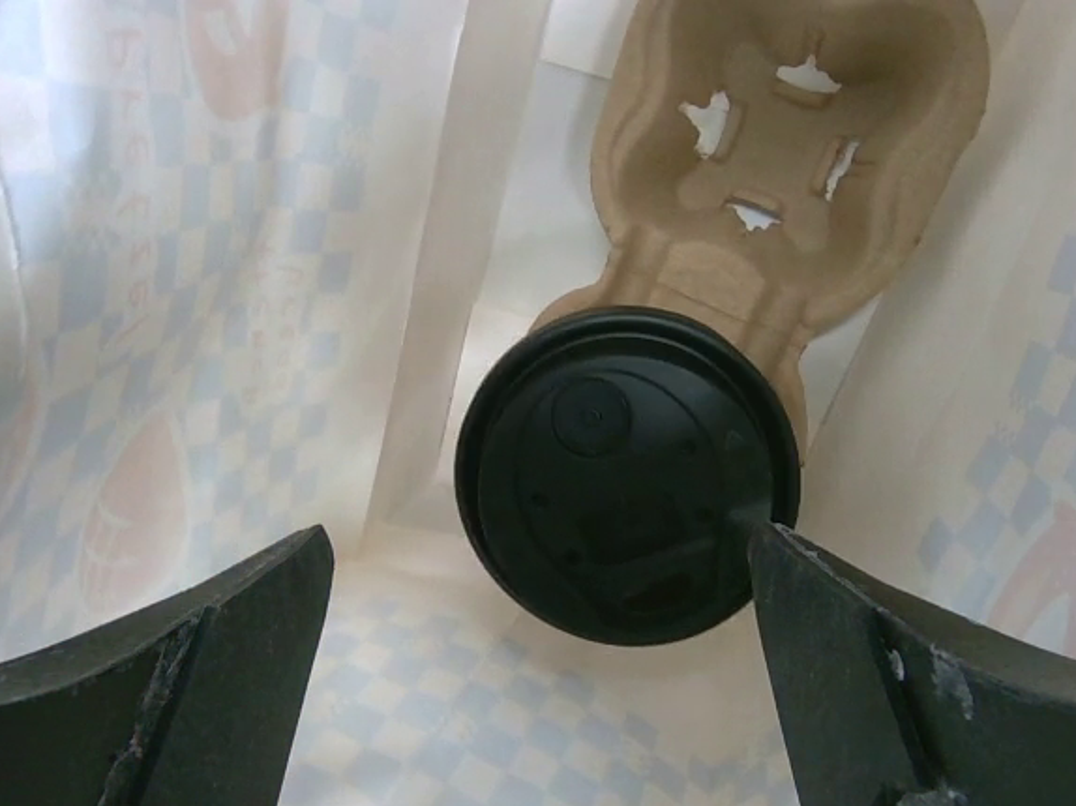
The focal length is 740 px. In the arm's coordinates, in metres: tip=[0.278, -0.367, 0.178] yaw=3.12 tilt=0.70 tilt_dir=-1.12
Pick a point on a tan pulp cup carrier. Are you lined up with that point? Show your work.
Tan pulp cup carrier: at (908, 60)
Where the gripper would land if it went straight down: (602, 483)
Gap right in the image ≈ 0.066 m
Gap up in the image ≈ 0.112 m
Image right, in the arm's axes = (cos(yaw), sin(yaw)) = (cos(3.12), sin(3.12)) = (-1.000, 0.022)
Image up, in the arm's axes = (-sin(yaw), cos(yaw)) = (-0.022, -1.000)
Move = gap right × image right + gap up × image up = 0.066 × (-1.000, 0.022) + 0.112 × (-0.022, -1.000) = (-0.068, -0.111) m
Target = tip + move = (0.278, -0.367) + (-0.068, -0.111) = (0.210, -0.478) m
Distance to move = √((-0.068)² + (-0.111)²) = 0.130 m
Lined up (within 0.02 m)? 0.130 ≥ 0.02, so no
